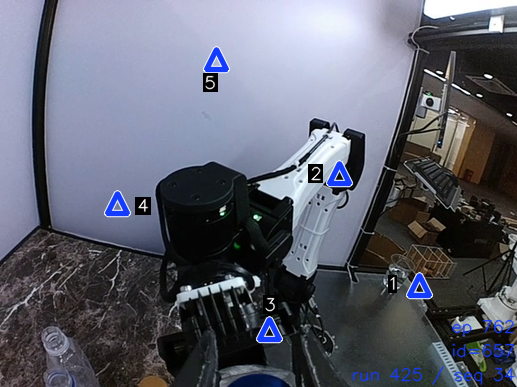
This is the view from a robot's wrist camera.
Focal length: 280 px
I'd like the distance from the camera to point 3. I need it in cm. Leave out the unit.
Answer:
17.5
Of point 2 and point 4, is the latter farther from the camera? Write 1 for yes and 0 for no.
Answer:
1
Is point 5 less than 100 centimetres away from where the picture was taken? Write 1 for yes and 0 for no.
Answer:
1
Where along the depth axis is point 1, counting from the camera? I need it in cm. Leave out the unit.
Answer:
81.6
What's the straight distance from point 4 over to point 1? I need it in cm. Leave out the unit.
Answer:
102.7
